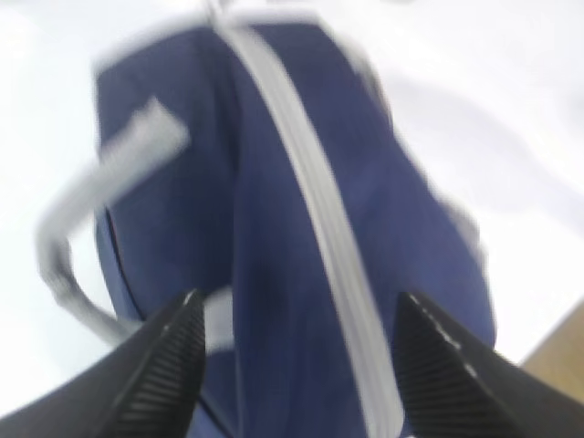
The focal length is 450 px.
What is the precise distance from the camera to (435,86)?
505mm

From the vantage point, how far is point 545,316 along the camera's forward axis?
404mm

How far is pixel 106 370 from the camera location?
7.9 centimetres

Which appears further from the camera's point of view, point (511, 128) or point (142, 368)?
point (511, 128)

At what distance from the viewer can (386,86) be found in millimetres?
494

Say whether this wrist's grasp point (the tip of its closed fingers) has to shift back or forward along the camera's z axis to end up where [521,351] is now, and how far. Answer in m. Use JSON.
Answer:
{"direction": "forward", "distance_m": 0.266}

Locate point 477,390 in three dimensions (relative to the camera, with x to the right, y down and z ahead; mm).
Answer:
(30, 30, 74)

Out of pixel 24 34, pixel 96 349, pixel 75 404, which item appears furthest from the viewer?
pixel 24 34

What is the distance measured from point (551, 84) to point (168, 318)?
579 mm

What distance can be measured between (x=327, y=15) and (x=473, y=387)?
1.704 ft

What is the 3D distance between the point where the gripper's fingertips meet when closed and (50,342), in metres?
0.287

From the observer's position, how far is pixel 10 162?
0.387 metres

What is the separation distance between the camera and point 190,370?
0.341 feet

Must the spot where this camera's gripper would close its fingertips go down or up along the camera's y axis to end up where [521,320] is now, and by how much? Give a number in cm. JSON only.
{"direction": "down", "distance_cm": 7.1}

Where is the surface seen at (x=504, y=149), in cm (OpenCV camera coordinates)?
(22.5, -5.9, 48.1)

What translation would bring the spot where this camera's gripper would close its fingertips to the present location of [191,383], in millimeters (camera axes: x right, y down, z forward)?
(-26, 10, -15)

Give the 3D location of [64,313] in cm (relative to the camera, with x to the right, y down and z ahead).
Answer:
(-17.3, 8.3, 34.3)

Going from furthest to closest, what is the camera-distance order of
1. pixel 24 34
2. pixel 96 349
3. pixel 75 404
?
pixel 24 34 > pixel 96 349 > pixel 75 404

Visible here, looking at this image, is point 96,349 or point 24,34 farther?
point 24,34

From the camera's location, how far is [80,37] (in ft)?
1.497

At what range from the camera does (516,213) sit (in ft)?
1.466

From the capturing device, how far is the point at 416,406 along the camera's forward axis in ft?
0.333

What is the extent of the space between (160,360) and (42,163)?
367 mm

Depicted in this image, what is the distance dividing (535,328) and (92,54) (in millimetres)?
489

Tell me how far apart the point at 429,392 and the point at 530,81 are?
1.771 feet

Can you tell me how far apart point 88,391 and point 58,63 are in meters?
0.447

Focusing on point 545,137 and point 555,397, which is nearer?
point 555,397
